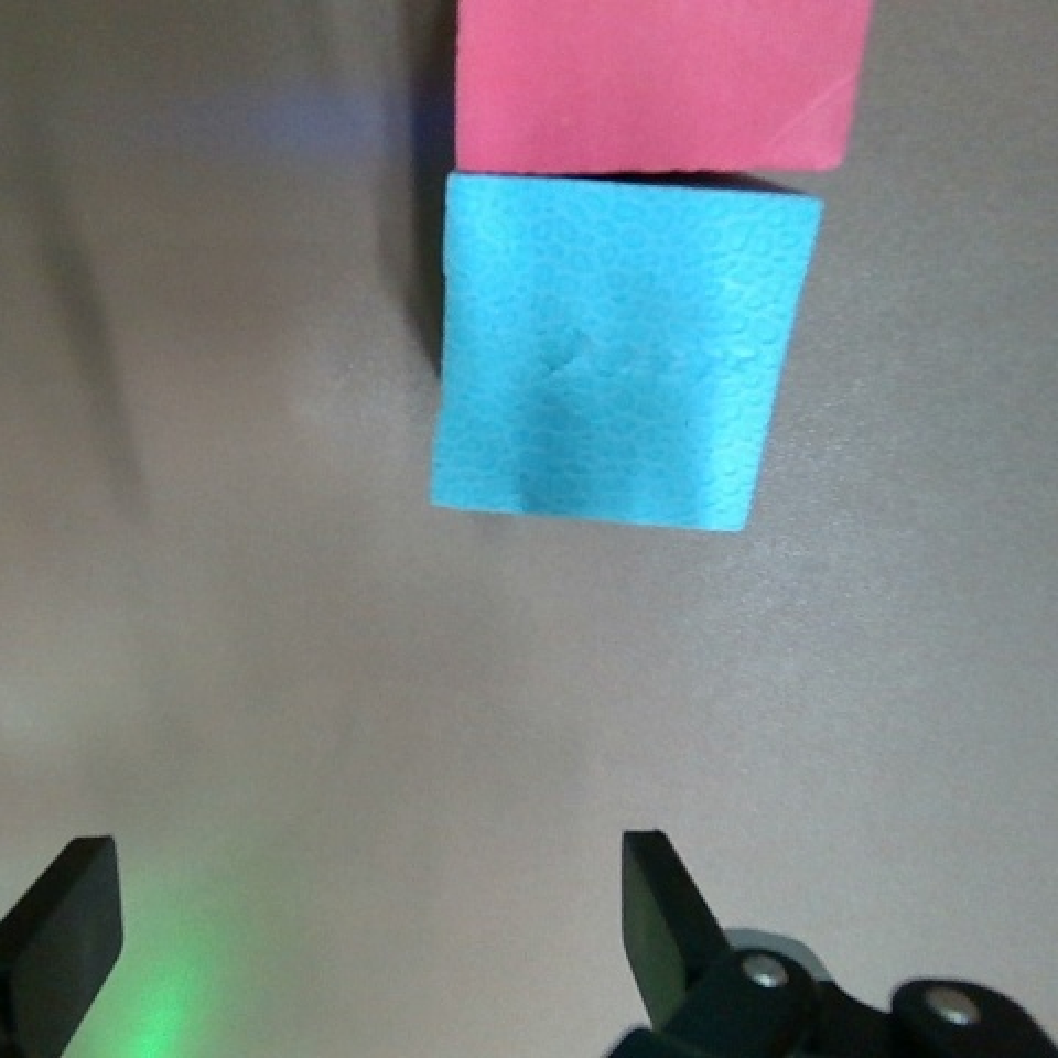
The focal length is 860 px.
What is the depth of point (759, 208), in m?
0.13
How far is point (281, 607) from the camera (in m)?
0.25
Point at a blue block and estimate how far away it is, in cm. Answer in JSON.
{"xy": [629, 349], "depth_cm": 14.3}
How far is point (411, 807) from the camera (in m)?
0.28
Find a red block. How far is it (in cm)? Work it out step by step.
Pixel: (660, 84)
Endpoints: (457, 88), (856, 88)
Span in pixels = 856 - 457 = 399 px
Real span: about 5.8 cm
Depth = focal length * real span / span in pixels = 860 * 5.8 / 399 = 12.5 cm
